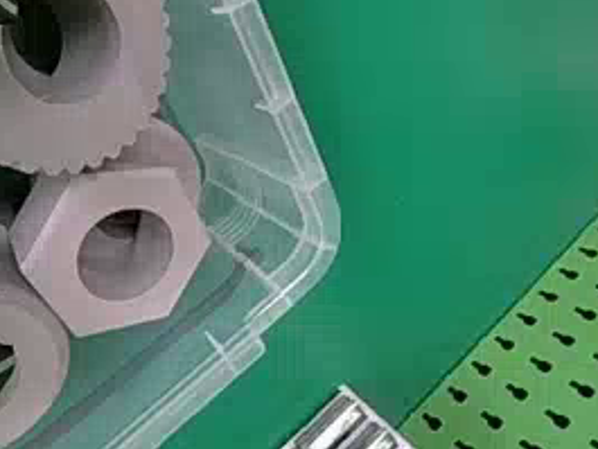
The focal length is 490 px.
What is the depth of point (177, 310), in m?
0.287
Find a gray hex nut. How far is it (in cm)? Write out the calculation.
Pixel: (109, 278)
Edges: (18, 260), (209, 244)
Size in the image = sqrt((209 - 18)^2 + (260 - 244)^2) = 192 px
Actual size ≈ 9.5 cm
Distance = focal length * actual size / size in the image = 490 * 9.5 / 192 = 24.2 cm
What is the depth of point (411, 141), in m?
0.487
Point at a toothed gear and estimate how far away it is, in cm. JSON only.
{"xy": [64, 120], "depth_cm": 19.5}
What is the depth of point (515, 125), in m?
0.568
